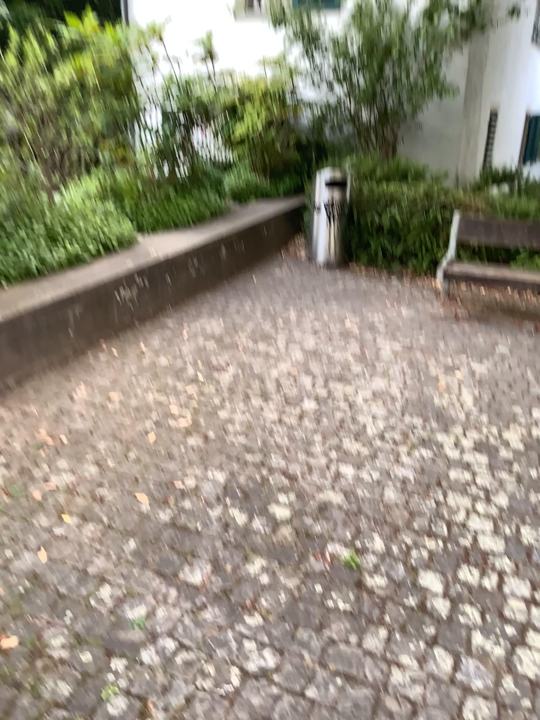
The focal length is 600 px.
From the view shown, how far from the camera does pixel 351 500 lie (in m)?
2.38

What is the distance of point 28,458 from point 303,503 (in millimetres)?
1184

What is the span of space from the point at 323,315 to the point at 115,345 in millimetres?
1561

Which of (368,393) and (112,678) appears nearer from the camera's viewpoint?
(112,678)

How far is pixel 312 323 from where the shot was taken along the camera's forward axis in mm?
4281

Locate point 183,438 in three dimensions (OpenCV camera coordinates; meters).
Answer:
(-0.41, 0.37, 2.76)

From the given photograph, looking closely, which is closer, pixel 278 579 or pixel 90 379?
pixel 278 579

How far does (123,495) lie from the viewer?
92.0 inches

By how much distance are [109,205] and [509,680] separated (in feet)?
13.2

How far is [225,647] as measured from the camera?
170cm

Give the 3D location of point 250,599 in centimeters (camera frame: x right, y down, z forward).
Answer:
(-7, 76, 188)

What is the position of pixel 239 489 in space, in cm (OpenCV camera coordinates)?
(-13, 53, 241)

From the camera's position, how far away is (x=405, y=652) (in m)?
1.71

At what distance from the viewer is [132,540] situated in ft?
6.90

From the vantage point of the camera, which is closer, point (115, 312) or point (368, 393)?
point (368, 393)

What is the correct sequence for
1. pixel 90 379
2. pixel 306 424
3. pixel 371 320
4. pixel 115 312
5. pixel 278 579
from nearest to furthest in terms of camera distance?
pixel 278 579
pixel 306 424
pixel 90 379
pixel 115 312
pixel 371 320

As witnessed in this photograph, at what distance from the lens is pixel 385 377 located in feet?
11.5

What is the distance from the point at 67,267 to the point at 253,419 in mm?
1820

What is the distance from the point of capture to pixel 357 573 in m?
2.00

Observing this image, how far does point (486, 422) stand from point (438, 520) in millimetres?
940

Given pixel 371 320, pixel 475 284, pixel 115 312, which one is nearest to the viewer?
pixel 115 312

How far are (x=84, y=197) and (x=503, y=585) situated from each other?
3687mm

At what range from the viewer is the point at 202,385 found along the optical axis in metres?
3.30
